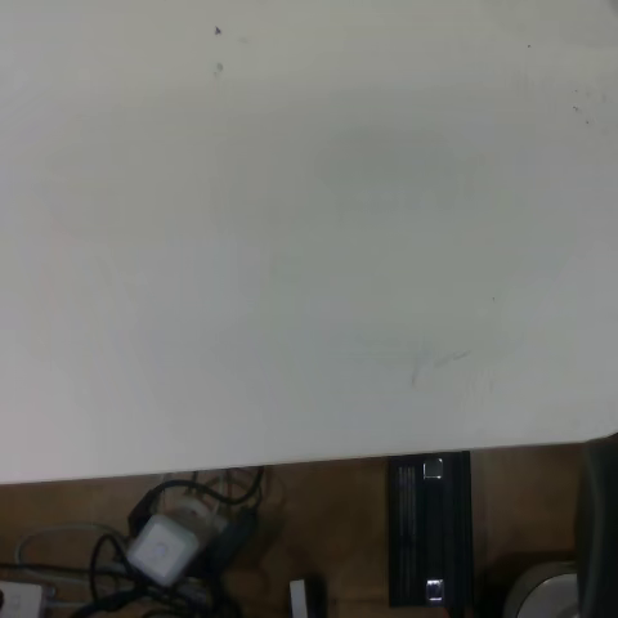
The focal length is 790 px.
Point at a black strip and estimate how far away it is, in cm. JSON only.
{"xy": [431, 534], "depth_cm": 110.0}
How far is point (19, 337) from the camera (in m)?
0.400
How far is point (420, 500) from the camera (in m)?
1.106
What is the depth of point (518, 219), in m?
0.416
